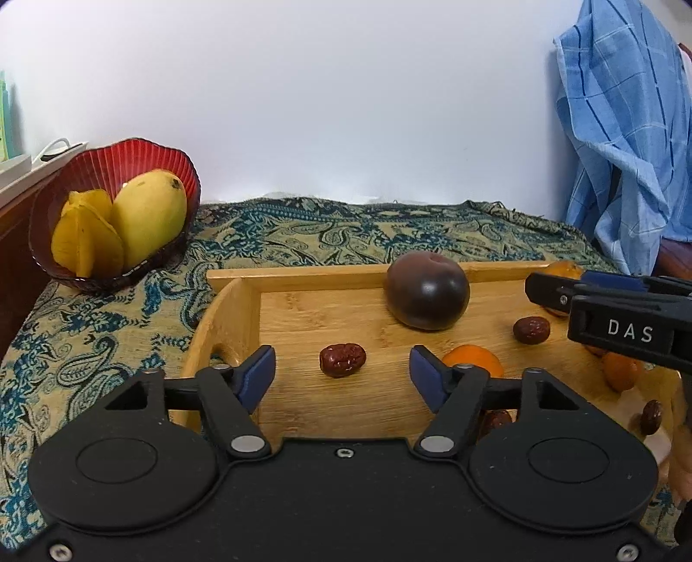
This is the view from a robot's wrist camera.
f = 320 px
* **point [476, 287] depth value:** 28.1 centimetres
* **farther from lens, point [152, 36] or point [419, 166]:** point [419, 166]
* **farther-by point [207, 130] vs point [374, 539]:** 40.9 centimetres
